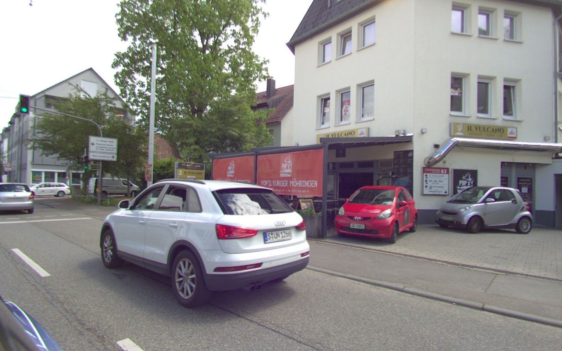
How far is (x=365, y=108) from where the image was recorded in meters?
14.0

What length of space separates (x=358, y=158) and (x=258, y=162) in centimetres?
505

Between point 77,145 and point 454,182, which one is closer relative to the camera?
point 454,182

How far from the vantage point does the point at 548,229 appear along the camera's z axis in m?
11.5

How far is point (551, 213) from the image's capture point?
1315 cm

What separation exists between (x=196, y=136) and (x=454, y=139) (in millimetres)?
13710

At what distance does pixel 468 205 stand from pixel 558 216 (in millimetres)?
6483

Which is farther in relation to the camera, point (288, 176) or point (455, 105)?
point (455, 105)

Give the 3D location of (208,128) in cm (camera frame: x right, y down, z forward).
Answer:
(-433, -272, 1806)

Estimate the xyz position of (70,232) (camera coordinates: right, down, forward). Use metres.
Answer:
(-6.59, 1.72, 9.37)

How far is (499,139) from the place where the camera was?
1403 centimetres

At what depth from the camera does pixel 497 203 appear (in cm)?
1004

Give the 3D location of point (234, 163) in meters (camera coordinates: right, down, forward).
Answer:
(-1.92, -0.50, 12.47)

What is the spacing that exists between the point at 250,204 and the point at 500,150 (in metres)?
12.1

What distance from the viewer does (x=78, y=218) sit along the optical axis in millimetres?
13290

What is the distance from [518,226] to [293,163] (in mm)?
7729

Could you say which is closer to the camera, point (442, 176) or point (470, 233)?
point (470, 233)

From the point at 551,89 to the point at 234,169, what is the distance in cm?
1380

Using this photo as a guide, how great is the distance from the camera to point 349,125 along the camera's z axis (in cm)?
1425

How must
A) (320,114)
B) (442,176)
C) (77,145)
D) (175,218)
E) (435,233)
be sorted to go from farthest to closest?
(77,145) > (320,114) > (175,218) > (442,176) > (435,233)

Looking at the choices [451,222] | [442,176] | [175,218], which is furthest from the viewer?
[175,218]

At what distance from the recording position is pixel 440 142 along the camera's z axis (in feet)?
39.8

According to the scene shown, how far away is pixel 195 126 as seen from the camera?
1807 cm
